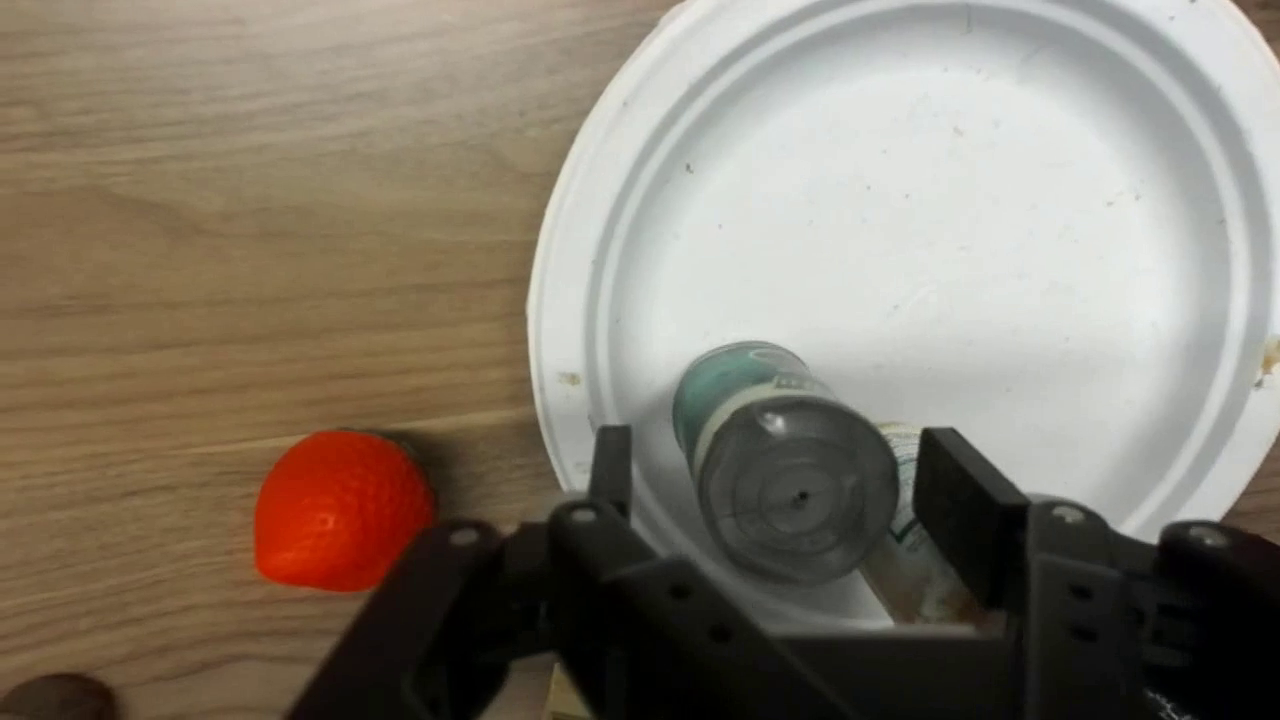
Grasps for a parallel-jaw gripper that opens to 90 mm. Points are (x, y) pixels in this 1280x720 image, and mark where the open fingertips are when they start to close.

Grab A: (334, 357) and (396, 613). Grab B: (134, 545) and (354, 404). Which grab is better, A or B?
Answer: A

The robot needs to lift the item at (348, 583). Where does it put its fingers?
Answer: [[266, 414], [445, 552]]

